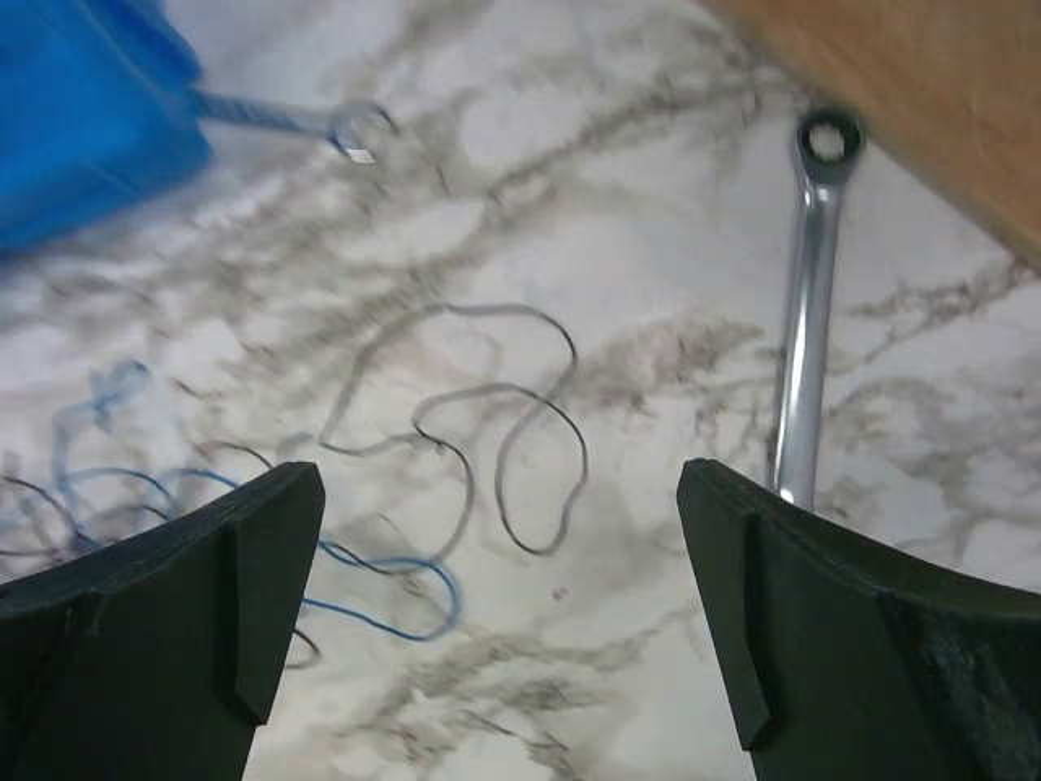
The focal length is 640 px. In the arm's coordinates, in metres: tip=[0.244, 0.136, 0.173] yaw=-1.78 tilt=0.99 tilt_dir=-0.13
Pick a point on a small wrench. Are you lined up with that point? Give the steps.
Small wrench: pixel (334, 126)
Where the gripper would land if lowered vertically: (553, 471)
Offset right in the image ≈ -0.107 m
Offset up in the image ≈ 0.173 m
Image right, in the arm's axes = (cos(yaw), sin(yaw)) = (cos(-1.78), sin(-1.78)) = (-0.208, -0.978)
Image up, in the arm's axes = (-sin(yaw), cos(yaw)) = (0.978, -0.208)
Move = offset right × image right + offset up × image up = -0.107 × (-0.208, -0.978) + 0.173 × (0.978, -0.208) = (0.191, 0.069) m
Goal = tip + move = (0.244, 0.136) + (0.191, 0.069) = (0.435, 0.205) m
Length of the move = √(0.191² + 0.069²) = 0.203 m
Lined up (within 0.02 m)? 0.203 ≥ 0.02, so no
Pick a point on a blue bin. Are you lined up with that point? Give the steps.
Blue bin: pixel (100, 126)
Where the gripper would land if lowered vertically: (553, 471)
Offset right in the image ≈ -0.182 m
Offset up in the image ≈ 0.145 m
Image right, in the arm's axes = (cos(yaw), sin(yaw)) = (cos(-1.78), sin(-1.78)) = (-0.208, -0.978)
Image up, in the arm's axes = (-sin(yaw), cos(yaw)) = (0.978, -0.208)
Move = offset right × image right + offset up × image up = -0.182 × (-0.208, -0.978) + 0.145 × (0.978, -0.208) = (0.180, 0.148) m
Goal = tip + move = (0.244, 0.136) + (0.180, 0.148) = (0.424, 0.284) m
Length of the move = √(0.180² + 0.148²) = 0.233 m
Lined up (within 0.02 m)? 0.233 ≥ 0.02, so no
